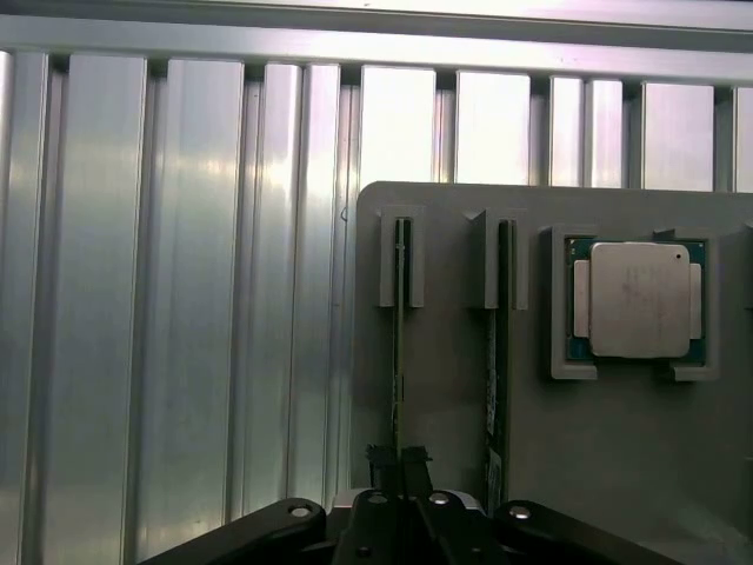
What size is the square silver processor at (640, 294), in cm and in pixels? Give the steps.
Physical size: about 4.3 cm
Opposite edges: (640, 243), (640, 358)
Size in pixels = 358 - 243 = 115 px
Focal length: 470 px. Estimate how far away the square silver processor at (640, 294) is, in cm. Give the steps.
Depth = focal length * physical size / size in pixels = 470 * 4.3 / 115 = 17.6 cm
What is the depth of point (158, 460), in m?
0.184
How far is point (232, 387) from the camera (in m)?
0.187
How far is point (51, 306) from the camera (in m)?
0.184
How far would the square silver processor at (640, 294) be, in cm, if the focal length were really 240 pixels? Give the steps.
Depth = focal length * physical size / size in pixels = 240 * 4.3 / 115 = 9.0 cm
